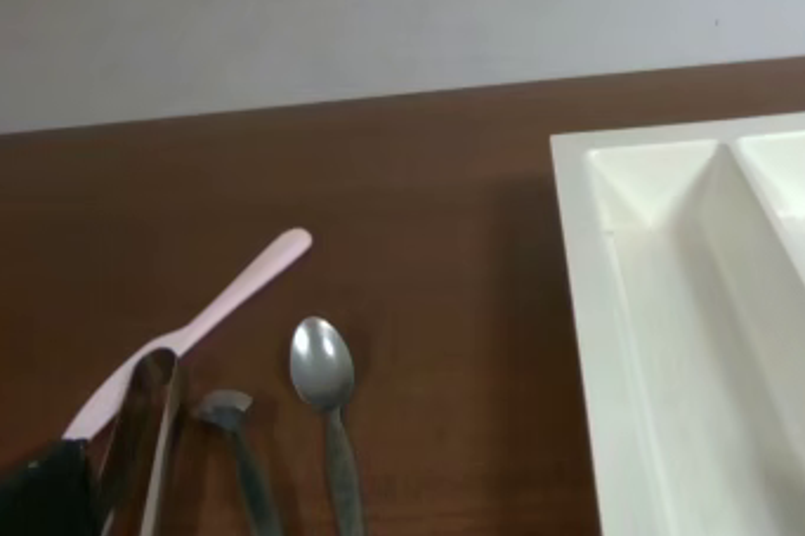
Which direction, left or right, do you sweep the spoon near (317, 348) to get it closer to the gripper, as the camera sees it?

Right

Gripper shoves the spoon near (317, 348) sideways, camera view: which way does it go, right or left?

Left

